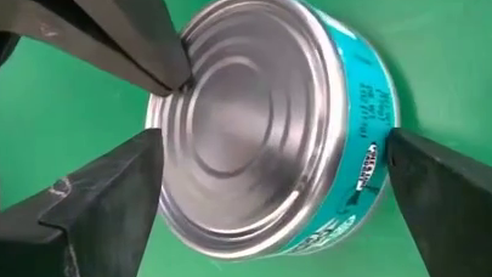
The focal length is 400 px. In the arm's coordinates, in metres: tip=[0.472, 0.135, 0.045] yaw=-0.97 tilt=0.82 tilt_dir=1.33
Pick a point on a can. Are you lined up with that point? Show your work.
Can: pixel (261, 157)
Going straight down, the gripper lands at: (285, 149)
Error right in the picture ≈ -0.006 m
Error up in the picture ≈ -0.002 m
Picture right, in the arm's axes = (cos(yaw), sin(yaw)) = (cos(-0.97), sin(-0.97)) = (0.565, -0.825)
Picture up, in the arm's axes = (-sin(yaw), cos(yaw)) = (0.825, 0.565)
Move = error right × picture right + error up × picture up = -0.006 × (0.565, -0.825) + (-0.002) × (0.825, 0.565) = (-0.005, 0.004) m
New position = tip + move = (0.472, 0.135) + (-0.005, 0.004) = (0.467, 0.139) m
Length of the move = √((-0.005)² + 0.004²) = 0.006 m
Lined up (within 0.02 m)? 0.006 < 0.02, so yes
